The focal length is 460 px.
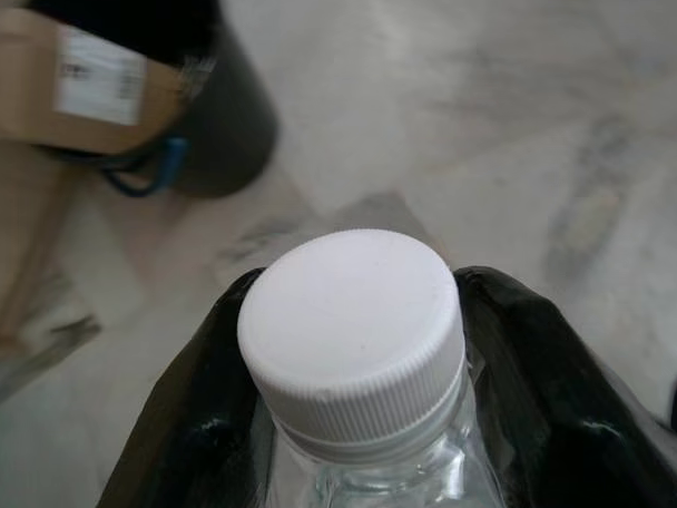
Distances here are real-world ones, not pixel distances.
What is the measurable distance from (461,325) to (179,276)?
2.703ft

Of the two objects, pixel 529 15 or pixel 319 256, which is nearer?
pixel 319 256

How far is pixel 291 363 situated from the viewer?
6.1 centimetres

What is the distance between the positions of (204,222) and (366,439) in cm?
81.7

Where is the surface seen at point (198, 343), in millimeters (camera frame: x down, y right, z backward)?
(13, -21, -68)

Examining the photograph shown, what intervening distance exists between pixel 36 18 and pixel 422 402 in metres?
0.617

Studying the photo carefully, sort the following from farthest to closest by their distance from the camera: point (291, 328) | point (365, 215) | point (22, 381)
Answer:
point (22, 381) > point (365, 215) > point (291, 328)

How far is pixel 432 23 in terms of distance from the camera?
79.7cm

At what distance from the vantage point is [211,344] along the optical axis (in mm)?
67

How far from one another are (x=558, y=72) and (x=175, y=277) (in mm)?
761

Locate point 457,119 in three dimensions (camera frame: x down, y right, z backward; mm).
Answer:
(-226, 199, -756)

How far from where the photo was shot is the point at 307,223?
779 mm

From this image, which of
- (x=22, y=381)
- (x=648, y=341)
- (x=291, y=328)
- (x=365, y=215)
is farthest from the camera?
(x=22, y=381)

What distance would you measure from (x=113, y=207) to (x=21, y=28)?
1.430 feet

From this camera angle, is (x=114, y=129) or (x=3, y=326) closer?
(x=114, y=129)

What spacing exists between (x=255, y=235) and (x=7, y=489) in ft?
2.279

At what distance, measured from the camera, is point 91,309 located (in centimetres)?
86.7

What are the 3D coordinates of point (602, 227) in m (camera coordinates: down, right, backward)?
(-0.037, 0.369, -0.628)

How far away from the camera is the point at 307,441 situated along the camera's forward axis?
0.066 meters

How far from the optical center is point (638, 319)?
1.959ft

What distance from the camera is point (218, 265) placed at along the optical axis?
2.683 ft

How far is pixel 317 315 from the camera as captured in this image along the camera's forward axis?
66mm
